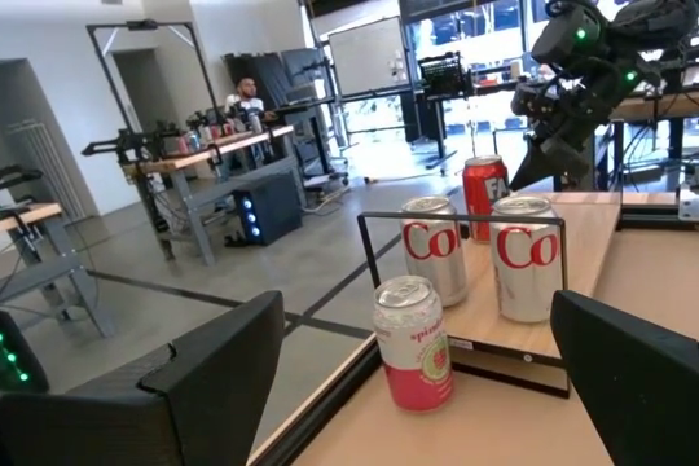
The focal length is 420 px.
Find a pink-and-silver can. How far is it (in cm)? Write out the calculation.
Location: (413, 342)
Edges: (401, 276), (423, 411)
Span in pixels = √((423 - 401)² + (411 - 276)²) = 137 px
Actual span ≈ 13.0 cm
Distance = focal length × actual span / span in pixels = 420 × 13.0 / 137 = 39.9 cm
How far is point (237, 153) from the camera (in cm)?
332.3
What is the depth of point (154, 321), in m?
2.361
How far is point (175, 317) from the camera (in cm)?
236.3
